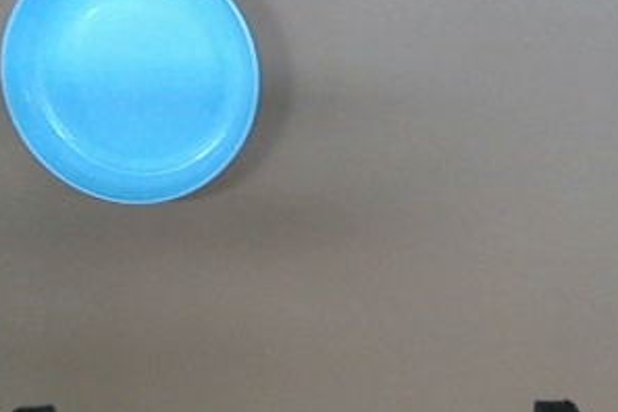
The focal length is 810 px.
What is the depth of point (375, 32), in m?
0.606
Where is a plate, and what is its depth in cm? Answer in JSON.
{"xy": [130, 57], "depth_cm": 61.6}
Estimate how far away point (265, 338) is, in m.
0.660
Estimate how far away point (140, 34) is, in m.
0.612
